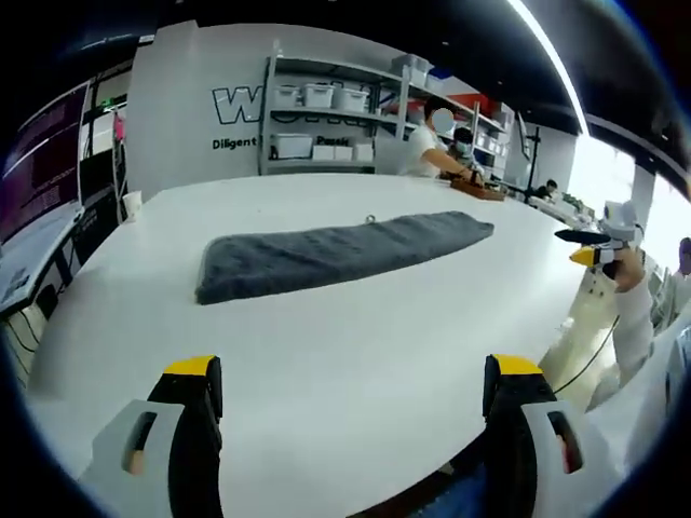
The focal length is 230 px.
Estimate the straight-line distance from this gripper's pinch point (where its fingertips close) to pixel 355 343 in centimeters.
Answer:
10.8

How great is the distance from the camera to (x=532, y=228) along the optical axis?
767 mm

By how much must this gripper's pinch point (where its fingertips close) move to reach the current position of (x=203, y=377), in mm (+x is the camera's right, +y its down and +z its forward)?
(-61, 2, -50)

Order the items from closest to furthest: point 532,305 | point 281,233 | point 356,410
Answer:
point 356,410
point 532,305
point 281,233

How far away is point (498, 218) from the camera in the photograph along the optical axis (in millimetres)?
782

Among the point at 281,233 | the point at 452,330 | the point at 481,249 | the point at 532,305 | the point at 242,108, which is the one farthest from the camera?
the point at 242,108

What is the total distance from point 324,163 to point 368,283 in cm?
228.1

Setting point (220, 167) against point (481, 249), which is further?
point (220, 167)

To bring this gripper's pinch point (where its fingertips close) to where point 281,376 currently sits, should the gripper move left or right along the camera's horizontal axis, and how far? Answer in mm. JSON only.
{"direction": "left", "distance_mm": 59}

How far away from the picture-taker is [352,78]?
2273 mm

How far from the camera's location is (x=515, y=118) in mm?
3736

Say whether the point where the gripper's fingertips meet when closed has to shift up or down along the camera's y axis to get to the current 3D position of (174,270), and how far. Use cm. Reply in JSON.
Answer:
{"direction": "up", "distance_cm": 3.1}

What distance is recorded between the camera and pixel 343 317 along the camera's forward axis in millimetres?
258

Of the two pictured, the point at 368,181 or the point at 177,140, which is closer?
the point at 368,181

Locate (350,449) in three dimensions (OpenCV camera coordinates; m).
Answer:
(0.001, 0.143, 0.126)

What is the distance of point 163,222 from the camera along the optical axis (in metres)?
0.454

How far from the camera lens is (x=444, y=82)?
300.1 centimetres

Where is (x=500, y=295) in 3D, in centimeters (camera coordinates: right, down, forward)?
(25.3, 6.2, 31.9)

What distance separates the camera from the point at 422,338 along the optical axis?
0.776 ft

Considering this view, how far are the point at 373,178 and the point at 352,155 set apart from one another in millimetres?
1697

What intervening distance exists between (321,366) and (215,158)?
2.801 metres

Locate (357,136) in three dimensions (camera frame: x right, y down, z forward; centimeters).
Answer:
(11.6, -169.5, 287.1)

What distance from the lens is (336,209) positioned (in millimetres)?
604

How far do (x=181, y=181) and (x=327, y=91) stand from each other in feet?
6.262

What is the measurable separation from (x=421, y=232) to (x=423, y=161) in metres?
1.245

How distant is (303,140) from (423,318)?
96.79 inches

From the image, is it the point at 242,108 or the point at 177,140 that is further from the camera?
the point at 242,108
